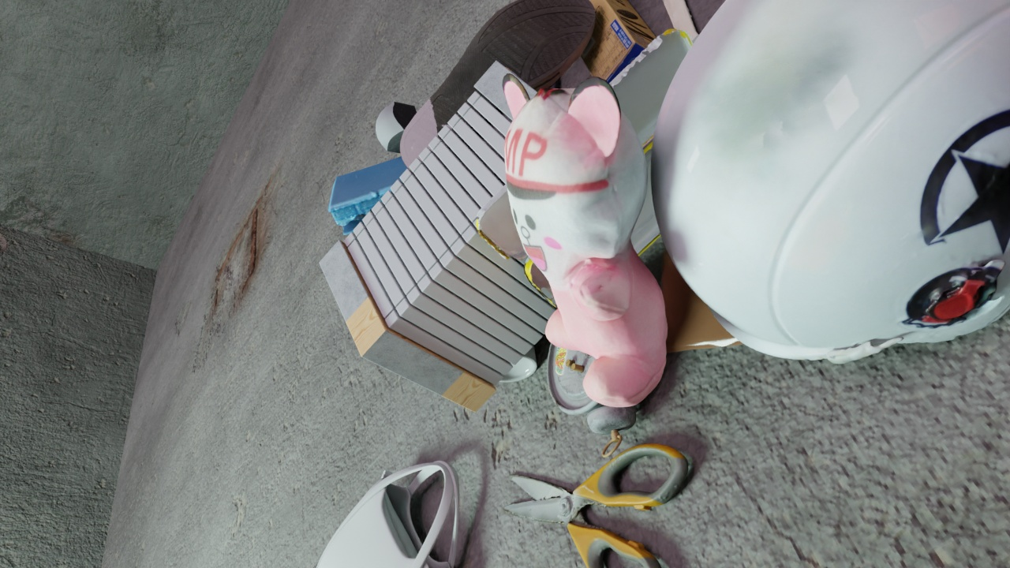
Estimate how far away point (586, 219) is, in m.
0.429
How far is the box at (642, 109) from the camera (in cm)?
55.5
